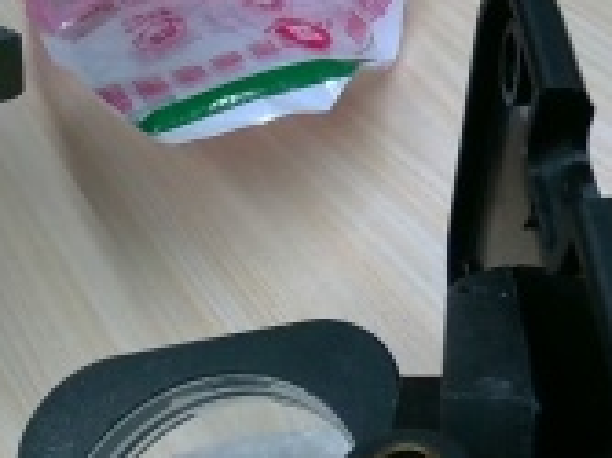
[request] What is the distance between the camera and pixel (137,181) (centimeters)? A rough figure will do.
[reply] 32
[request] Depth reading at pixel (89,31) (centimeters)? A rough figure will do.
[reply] 33
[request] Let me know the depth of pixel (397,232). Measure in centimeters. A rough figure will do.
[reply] 27
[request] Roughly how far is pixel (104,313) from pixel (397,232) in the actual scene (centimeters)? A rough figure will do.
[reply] 10
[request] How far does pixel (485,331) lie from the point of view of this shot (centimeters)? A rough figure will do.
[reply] 9
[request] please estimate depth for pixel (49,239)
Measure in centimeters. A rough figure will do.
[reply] 31
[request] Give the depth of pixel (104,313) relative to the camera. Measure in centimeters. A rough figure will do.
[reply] 28
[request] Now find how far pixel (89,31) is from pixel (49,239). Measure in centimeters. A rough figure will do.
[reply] 8
